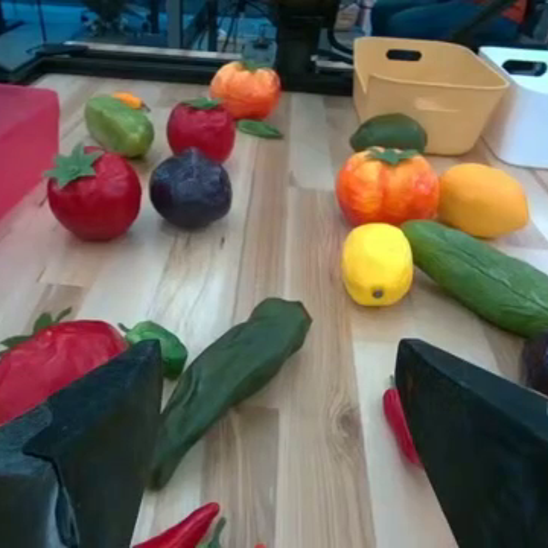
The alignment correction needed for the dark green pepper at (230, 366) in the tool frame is 1.3 cm left and 6.8 cm down.
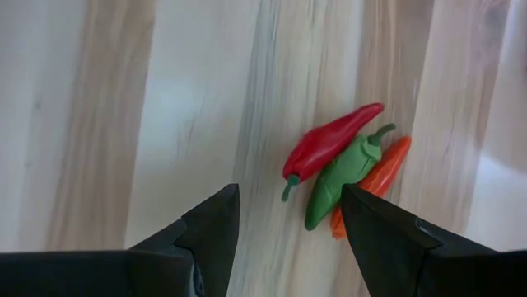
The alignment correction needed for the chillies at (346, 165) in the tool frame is 2.7 cm right and 0.7 cm up.
